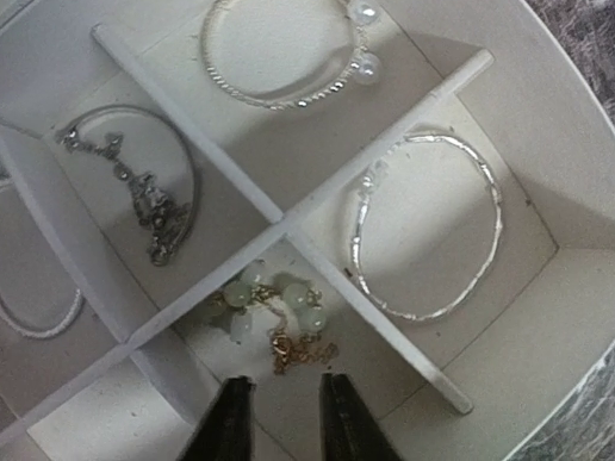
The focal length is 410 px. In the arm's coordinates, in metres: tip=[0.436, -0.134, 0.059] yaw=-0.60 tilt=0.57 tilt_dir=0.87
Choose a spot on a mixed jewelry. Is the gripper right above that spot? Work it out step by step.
Mixed jewelry: pixel (361, 8)
Where the gripper would land: (280, 353)
Gap right in the image ≈ 0.029 m
Gap up in the image ≈ 0.117 m
Image right, in the arm's axes = (cos(yaw), sin(yaw)) = (cos(-0.60), sin(-0.60)) = (0.825, -0.565)
Image up, in the arm's axes = (-sin(yaw), cos(yaw)) = (0.565, 0.825)
Move = gap right × image right + gap up × image up = 0.029 × (0.825, -0.565) + 0.117 × (0.565, 0.825) = (0.090, 0.080) m
Target = tip + move = (0.436, -0.134) + (0.090, 0.080) = (0.526, -0.054) m
Length of the move = √(0.090² + 0.080²) = 0.120 m
Lined up (within 0.02 m)? 0.120 ≥ 0.02, so no
